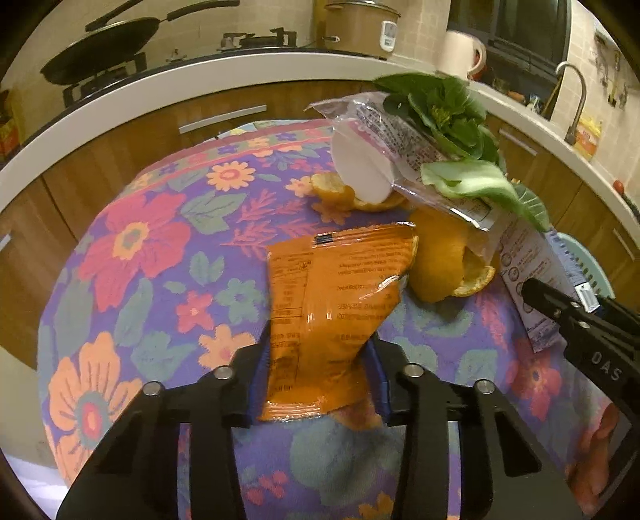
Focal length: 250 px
3D distance between the flowered tablecloth @ (140, 248) and point (233, 163) - 5.2 in
further back: the orange snack wrapper @ (336, 296) or the flowered tablecloth @ (140, 248) - the flowered tablecloth
point (233, 163) depth estimate - 9.4 in
point (303, 112) camera range - 15.2 in
point (454, 412) camera distance - 2.4 in
point (239, 216) to the orange snack wrapper @ (336, 296) dist - 4.7 in
